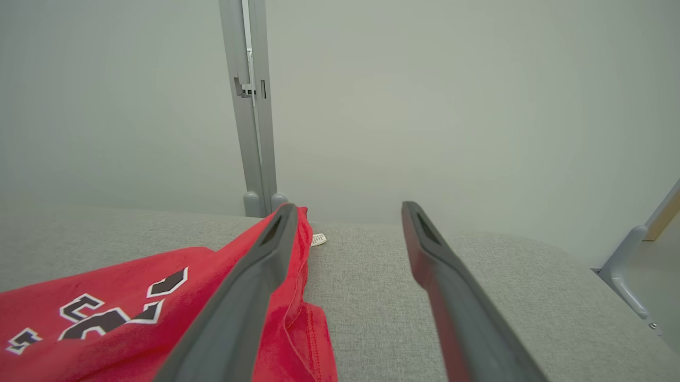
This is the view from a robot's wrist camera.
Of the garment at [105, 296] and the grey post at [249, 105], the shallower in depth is the garment.
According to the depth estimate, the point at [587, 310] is 26.4 centimeters from the camera.
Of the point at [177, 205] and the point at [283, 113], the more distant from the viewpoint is the point at [177, 205].
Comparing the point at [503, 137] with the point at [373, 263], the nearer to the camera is the point at [373, 263].
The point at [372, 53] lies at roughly 47.8 centimeters from the camera.
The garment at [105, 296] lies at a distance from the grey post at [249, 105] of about 42.3 centimeters.
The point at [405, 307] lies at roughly 24.6 centimeters from the camera.
